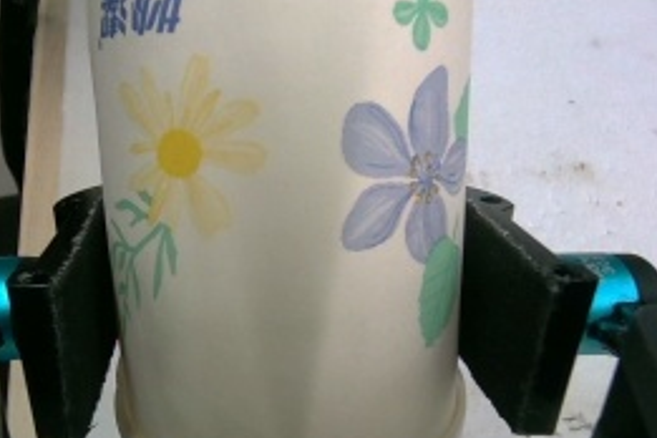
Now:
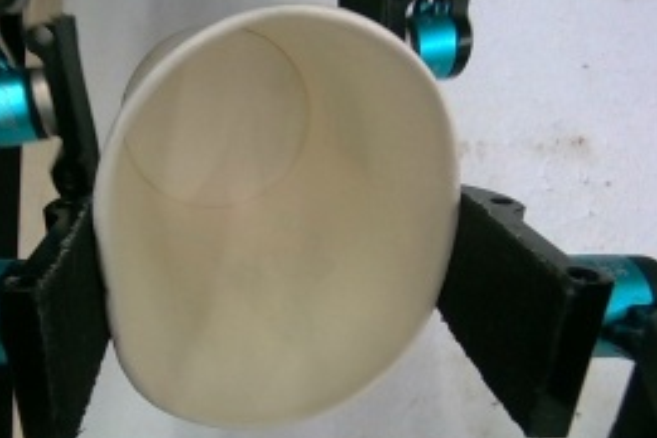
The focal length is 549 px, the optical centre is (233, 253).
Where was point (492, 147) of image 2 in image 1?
[495, 176]
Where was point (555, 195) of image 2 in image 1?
[568, 216]
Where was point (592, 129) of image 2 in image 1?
[592, 155]
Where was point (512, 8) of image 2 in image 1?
[490, 58]
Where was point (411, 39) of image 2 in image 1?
moved
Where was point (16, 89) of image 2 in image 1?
moved
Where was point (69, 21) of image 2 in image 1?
moved
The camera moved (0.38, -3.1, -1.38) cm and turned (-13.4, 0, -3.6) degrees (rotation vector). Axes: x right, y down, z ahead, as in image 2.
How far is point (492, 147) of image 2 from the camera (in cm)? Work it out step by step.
Match in image 1: (495, 176)
Lens distortion: small
Corrected for the turn = (495, 176) rotated by (13.4, 0, 3.6) degrees = (519, 56)
Shift in y = 56 - 147 = -91 px
Pixels from centre = 56 - 253 = -197 px
Depth = (focal length · move down - pixels from centre · move ahead) / shift = (549 · (-3.1) - (-197) · (-1.38)) / (-91) = (-1701.9 - 271.86) / (-91) = -1973.76 / (-91) = 21.7 cm
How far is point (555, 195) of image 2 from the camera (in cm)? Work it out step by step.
Match in image 1: (568, 216)
Lens distortion: small
Corrected for the turn = (568, 216) rotated by (13.4, 0, 3.6) degrees = (587, 105)
Shift in y = 105 - 195 = -90 px
Pixels from centre = 105 - 253 = -148 px
Depth = (focal length · move down - pixels from centre · move ahead) / shift = (549 · (-3.1) - (-148) · (-1.38)) / (-90) = (-1701.9 - 204.24) / (-90) = -1906.14 / (-90) = 21.2 cm
